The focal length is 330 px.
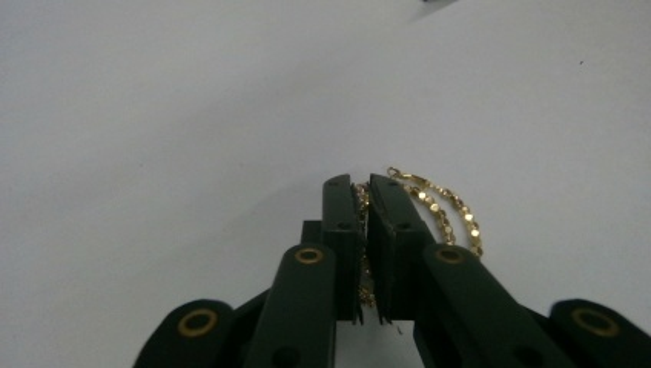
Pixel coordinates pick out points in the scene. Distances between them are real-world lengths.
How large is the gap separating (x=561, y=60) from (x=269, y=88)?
0.13 metres

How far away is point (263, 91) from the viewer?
141 millimetres

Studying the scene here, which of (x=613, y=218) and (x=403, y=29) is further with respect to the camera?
(x=403, y=29)

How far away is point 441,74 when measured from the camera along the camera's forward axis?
14.5 cm

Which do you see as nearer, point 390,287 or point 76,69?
point 390,287

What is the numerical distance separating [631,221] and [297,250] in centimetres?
12.3

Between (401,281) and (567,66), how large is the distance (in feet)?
0.44

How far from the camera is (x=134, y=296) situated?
108mm

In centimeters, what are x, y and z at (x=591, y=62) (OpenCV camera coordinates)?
(11.8, -5.4, 14.7)

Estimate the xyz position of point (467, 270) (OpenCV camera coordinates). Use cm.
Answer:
(2.8, 1.7, 6.6)

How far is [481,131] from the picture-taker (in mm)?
133

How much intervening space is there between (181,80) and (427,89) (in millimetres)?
106

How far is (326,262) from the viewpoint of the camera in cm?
6.9

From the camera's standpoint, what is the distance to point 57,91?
0.14 m

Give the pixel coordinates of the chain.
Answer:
[444, 213]

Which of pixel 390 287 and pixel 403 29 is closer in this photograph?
pixel 390 287

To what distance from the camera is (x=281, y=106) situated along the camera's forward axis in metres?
0.14

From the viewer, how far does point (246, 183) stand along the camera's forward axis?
0.12 meters
